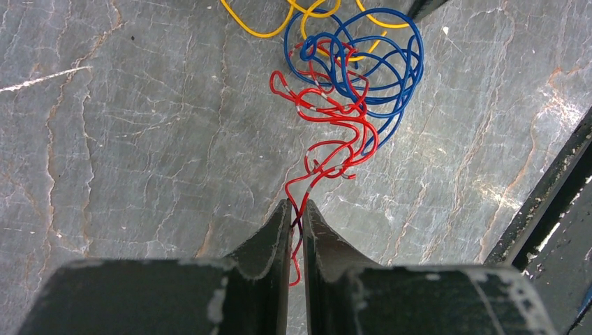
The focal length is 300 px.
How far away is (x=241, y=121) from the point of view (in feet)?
0.608

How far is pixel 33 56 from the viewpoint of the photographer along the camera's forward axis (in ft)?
0.544

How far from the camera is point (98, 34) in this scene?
0.553 feet

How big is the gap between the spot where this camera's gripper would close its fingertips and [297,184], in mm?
47

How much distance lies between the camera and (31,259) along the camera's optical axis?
0.180 meters

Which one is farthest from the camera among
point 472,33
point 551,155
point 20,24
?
point 551,155

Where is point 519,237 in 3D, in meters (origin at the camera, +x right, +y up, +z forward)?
(0.165, -0.053, 0.224)

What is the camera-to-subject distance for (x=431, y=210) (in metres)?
0.210

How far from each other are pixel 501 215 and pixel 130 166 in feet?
0.838

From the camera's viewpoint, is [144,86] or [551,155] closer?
[144,86]

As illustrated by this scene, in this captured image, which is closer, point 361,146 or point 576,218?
point 361,146

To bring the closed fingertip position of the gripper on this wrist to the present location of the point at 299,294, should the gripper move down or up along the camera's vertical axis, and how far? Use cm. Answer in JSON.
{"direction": "down", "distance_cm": 6.7}

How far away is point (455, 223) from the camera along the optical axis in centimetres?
21.4

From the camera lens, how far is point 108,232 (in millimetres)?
184

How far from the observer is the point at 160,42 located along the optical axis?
0.569 feet

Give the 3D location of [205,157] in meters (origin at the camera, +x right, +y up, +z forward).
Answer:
(-0.059, 0.006, 0.185)

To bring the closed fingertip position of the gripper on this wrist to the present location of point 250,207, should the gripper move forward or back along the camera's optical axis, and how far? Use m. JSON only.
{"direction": "forward", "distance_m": 0.044}

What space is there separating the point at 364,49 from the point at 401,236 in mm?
128

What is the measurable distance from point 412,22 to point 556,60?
0.411 feet

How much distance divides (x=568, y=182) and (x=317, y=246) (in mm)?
240

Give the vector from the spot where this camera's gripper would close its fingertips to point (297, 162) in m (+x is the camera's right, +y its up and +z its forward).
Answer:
(0.000, 0.023, 0.044)

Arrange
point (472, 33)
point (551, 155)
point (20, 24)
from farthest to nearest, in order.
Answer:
point (551, 155), point (472, 33), point (20, 24)

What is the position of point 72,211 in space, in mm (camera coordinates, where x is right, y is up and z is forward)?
(-138, -27, 179)

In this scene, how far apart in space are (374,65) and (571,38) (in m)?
0.144

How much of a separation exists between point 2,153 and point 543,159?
0.351 metres

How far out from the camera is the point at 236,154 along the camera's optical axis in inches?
7.38

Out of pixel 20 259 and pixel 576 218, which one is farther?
pixel 576 218
